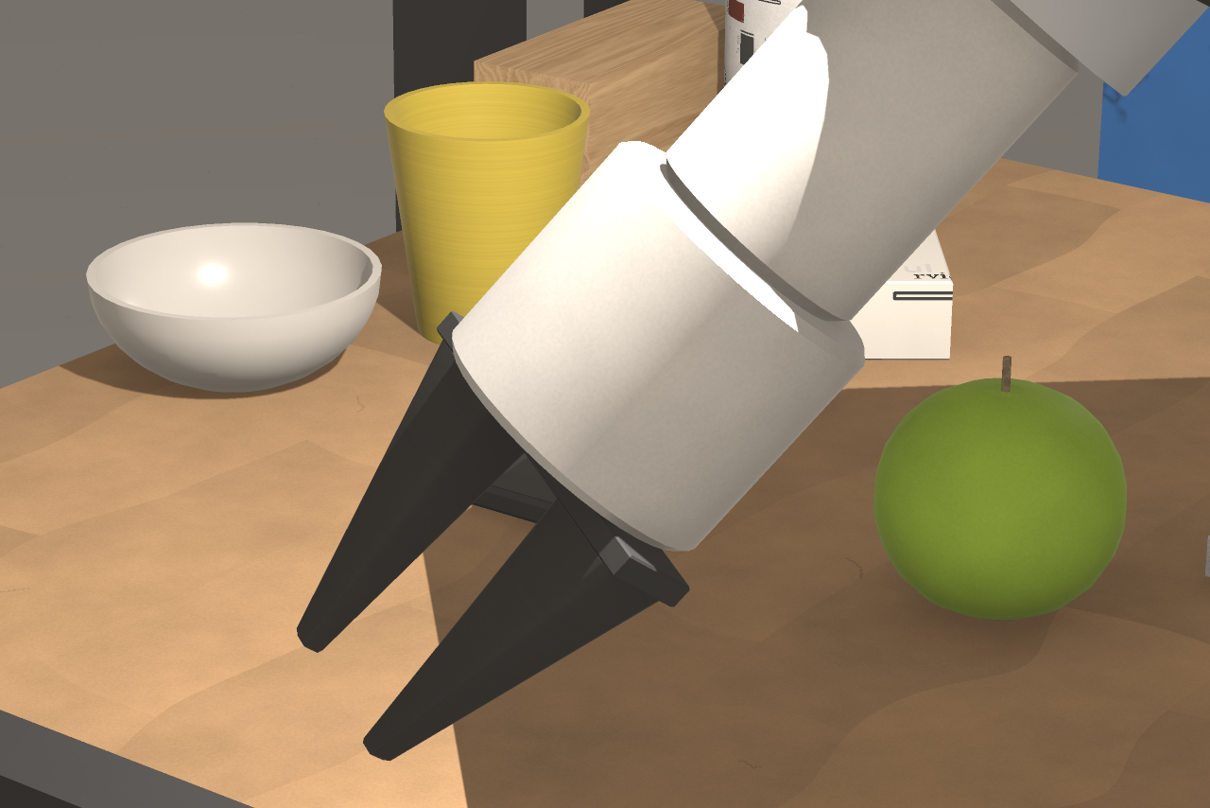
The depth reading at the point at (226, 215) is 331 cm.
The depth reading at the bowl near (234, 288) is 125 cm.
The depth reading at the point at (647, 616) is 104 cm.
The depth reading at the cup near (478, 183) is 121 cm.
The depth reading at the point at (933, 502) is 101 cm.
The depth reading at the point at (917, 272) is 123 cm.
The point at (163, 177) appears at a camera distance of 341 cm.
